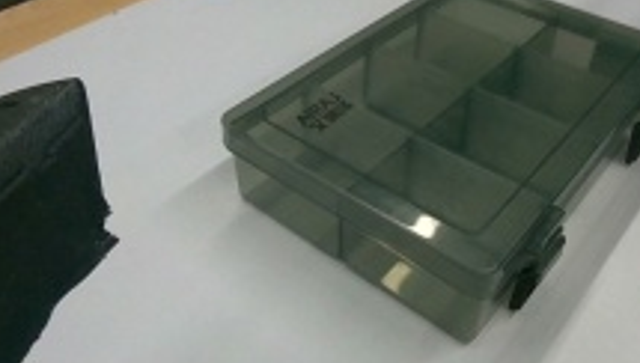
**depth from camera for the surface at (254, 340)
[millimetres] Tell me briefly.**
The distance between the lens and the surface at (254, 340) is 253 millimetres.

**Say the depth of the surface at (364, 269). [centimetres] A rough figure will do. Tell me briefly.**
The surface at (364, 269) has a depth from the camera of 27 centimetres.

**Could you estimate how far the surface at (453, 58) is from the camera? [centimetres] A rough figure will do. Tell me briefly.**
The surface at (453, 58) appears at a camera distance of 35 centimetres.

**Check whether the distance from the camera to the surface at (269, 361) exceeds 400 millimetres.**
no

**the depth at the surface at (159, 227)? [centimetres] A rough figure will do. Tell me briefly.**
The surface at (159, 227) sits 30 centimetres from the camera.

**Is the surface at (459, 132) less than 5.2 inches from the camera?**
no

